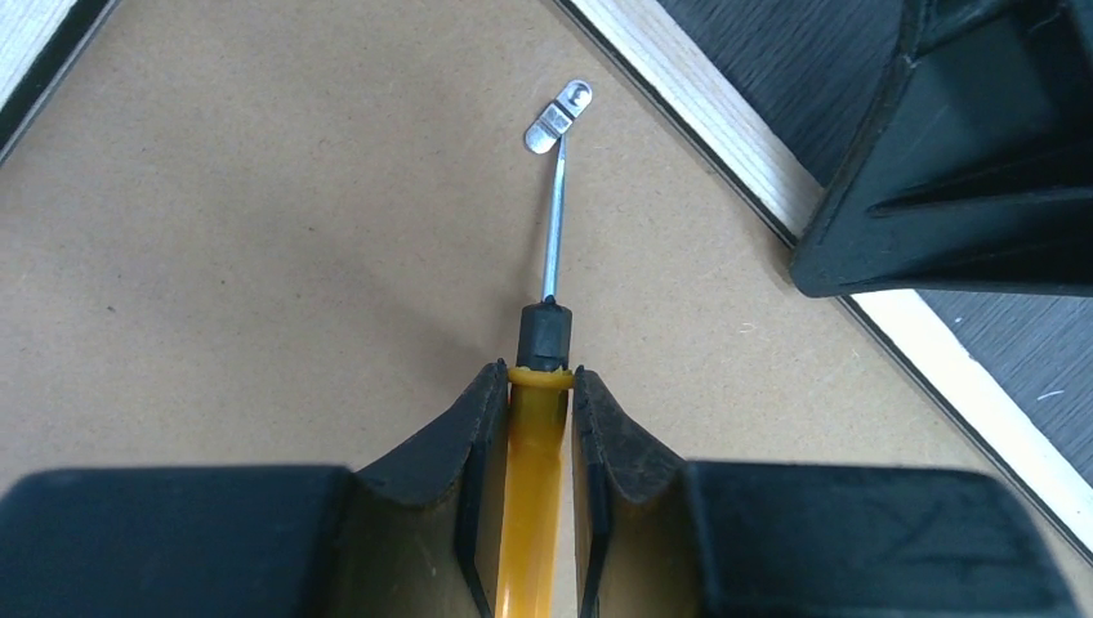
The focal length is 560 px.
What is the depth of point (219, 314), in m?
0.16
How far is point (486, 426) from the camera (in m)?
0.10
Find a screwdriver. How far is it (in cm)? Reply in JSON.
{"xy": [540, 376], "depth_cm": 13.3}
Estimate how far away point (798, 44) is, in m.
0.16
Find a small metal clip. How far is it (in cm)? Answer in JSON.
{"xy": [567, 106], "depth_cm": 15.1}
